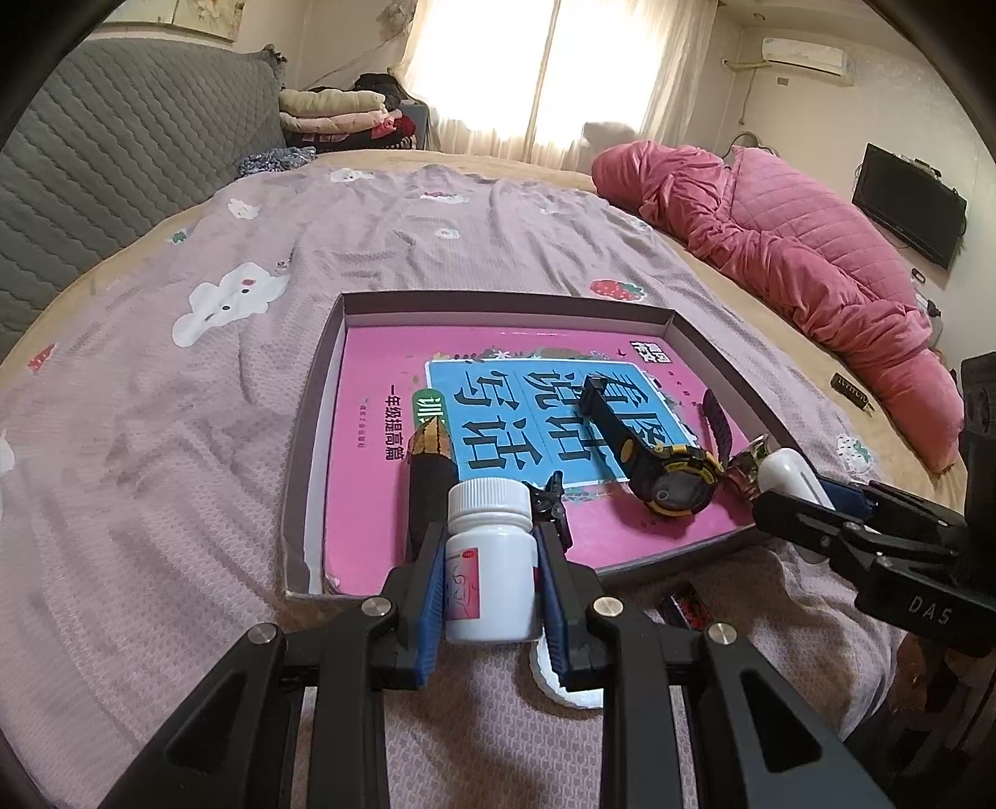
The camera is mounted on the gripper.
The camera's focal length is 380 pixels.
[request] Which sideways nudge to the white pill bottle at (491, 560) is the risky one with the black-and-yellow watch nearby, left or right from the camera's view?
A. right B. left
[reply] A
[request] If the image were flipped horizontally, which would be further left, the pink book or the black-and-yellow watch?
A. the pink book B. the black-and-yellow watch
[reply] B
